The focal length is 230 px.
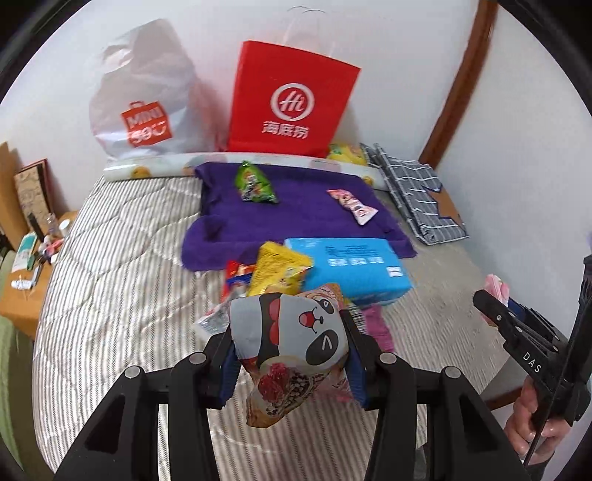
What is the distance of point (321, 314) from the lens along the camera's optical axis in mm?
88

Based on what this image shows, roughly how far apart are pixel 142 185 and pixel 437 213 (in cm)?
68.2

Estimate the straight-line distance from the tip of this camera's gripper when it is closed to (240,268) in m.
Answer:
0.14

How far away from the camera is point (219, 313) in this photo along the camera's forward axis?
19.8 centimetres

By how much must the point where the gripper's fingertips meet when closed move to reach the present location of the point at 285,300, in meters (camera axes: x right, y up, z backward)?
(-0.002, 0.017, 0.040)

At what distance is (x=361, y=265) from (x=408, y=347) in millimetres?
138

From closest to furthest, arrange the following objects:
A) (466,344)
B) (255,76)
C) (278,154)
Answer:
(466,344) → (255,76) → (278,154)

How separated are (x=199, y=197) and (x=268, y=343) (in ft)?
1.11

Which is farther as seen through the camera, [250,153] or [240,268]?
[250,153]

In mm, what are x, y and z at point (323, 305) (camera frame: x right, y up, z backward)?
(13, -20, -93)

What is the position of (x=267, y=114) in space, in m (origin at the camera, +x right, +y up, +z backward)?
(-0.047, 0.282, -0.384)

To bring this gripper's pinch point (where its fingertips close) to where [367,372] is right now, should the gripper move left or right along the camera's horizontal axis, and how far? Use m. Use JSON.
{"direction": "right", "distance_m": 0.026}

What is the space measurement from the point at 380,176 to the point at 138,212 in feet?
1.74

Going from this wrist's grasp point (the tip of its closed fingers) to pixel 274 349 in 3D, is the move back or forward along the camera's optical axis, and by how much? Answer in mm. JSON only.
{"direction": "back", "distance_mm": 51}

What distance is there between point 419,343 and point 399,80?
0.67 metres

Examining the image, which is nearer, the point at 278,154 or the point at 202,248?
the point at 202,248

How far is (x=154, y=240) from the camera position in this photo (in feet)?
0.91

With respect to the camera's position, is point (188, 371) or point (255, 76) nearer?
point (188, 371)

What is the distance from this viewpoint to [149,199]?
0.32 meters

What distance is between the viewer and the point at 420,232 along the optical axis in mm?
434

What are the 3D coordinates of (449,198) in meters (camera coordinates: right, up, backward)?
(0.477, 0.176, -0.552)

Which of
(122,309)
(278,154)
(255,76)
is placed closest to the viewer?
(122,309)

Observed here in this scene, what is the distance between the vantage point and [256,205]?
1.193 feet

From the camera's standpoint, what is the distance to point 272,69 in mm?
308

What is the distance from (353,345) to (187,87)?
42.3 centimetres

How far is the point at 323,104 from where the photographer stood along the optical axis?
382 millimetres

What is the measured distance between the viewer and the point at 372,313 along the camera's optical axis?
0.24 metres
